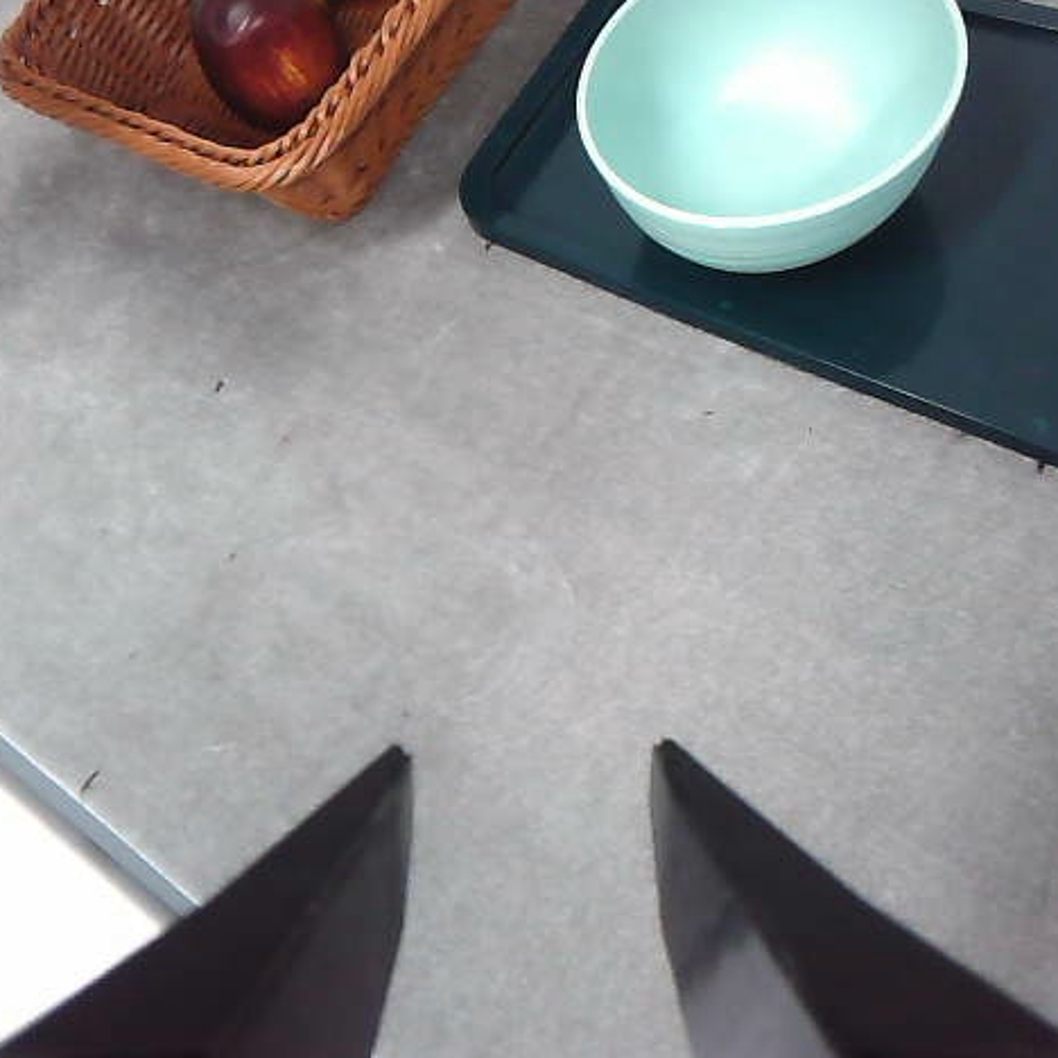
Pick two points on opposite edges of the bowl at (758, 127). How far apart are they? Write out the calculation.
Real span ≈ 10.9 cm
Opposite edges: (582, 133), (943, 133)
Apparent span = 943 − 582 = 361 px
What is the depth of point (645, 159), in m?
0.359
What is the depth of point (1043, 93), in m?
0.357
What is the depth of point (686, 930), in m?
0.103
